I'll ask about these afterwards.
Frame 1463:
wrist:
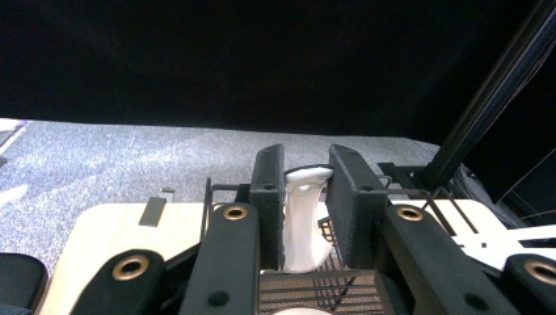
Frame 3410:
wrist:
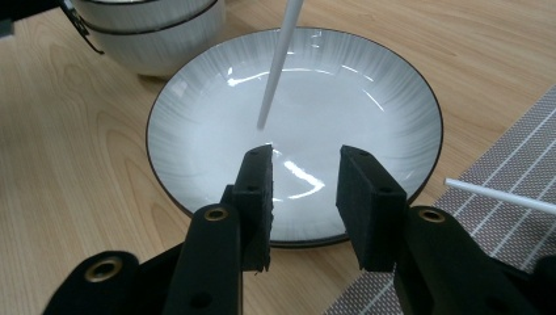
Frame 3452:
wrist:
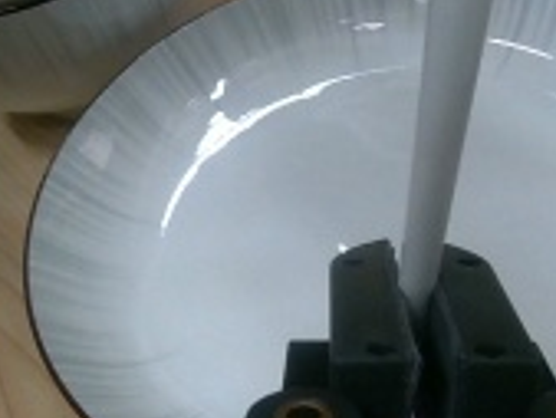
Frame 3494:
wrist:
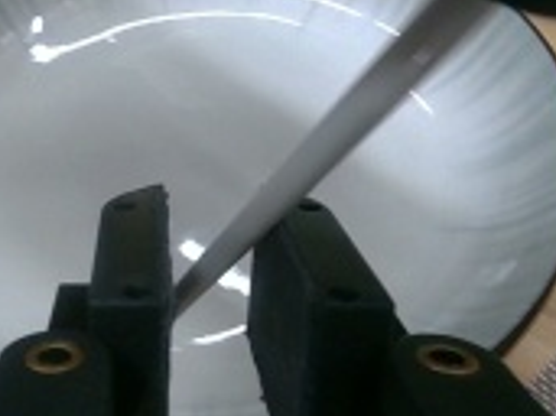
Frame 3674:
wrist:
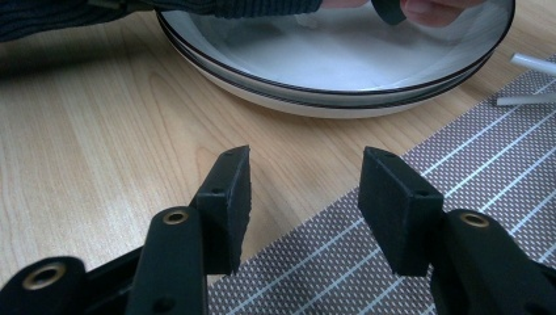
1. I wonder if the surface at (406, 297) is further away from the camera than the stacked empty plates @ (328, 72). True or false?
False
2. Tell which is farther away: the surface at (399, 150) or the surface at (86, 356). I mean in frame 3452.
The surface at (399, 150)
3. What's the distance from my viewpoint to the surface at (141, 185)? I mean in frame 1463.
About 45.5 inches
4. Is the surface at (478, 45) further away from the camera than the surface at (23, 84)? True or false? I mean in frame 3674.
False
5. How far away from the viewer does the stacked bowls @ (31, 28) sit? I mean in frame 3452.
About 8.5 inches
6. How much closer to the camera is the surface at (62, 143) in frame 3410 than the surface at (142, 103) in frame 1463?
35.9 inches
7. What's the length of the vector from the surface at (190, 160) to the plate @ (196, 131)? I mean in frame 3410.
About 1.0 inches
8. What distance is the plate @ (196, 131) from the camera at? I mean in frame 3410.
About 8.0 inches
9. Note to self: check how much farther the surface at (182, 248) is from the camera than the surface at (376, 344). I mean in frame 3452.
About 4.9 inches
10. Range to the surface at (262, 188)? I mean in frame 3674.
About 4.9 inches
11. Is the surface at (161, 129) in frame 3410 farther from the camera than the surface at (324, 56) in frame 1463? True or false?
False
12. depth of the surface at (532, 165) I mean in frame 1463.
About 42.1 inches
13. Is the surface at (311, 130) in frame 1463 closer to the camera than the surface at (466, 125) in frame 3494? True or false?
False
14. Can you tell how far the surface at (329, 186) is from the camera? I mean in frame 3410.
About 6.9 inches
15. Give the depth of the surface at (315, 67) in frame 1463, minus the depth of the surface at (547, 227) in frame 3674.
39.1 inches
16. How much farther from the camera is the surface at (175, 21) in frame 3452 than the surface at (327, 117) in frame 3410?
1.4 inches
